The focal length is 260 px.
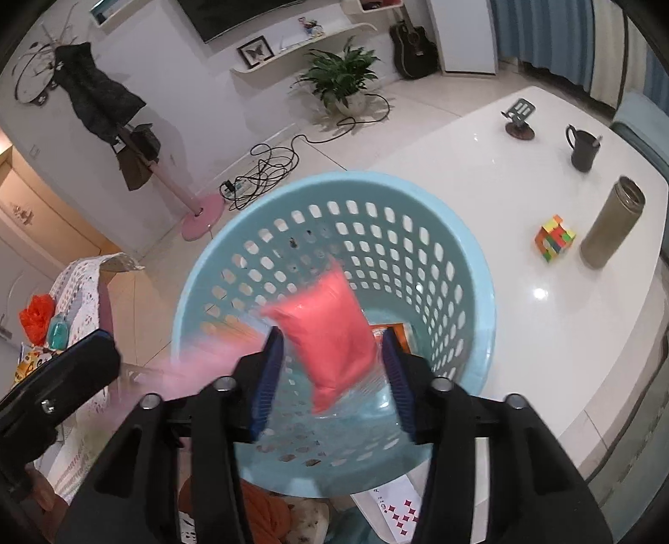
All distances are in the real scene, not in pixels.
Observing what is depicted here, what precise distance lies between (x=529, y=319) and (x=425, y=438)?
0.381 m

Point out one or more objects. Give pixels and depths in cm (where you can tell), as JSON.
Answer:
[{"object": "white tabletop", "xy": [547, 336], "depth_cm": 29.6}, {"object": "pink sealed pouch", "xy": [331, 336], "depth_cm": 10.8}, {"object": "red crumpled bag", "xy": [37, 319]}]

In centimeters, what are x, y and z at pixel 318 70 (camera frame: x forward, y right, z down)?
(118.3, -9.5, -117.3)

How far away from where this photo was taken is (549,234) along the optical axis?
0.320m

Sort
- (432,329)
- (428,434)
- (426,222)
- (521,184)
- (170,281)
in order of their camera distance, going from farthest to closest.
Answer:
1. (170,281)
2. (521,184)
3. (432,329)
4. (426,222)
5. (428,434)

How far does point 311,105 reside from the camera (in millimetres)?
1524

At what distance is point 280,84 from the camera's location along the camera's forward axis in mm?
1320

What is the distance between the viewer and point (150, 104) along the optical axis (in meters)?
0.975

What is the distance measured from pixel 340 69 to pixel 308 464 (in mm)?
1616

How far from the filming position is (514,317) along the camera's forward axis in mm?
334

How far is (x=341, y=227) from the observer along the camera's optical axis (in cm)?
27.9

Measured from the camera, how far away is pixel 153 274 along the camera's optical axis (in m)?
1.431

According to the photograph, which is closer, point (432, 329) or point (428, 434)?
point (428, 434)

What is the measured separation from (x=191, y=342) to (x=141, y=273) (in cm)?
180.3

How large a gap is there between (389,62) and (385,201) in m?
2.026

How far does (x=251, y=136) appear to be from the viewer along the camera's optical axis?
1492mm

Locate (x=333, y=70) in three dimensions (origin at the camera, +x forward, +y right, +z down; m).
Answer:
(1.135, -0.006, -1.123)

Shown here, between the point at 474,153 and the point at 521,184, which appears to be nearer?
the point at 521,184
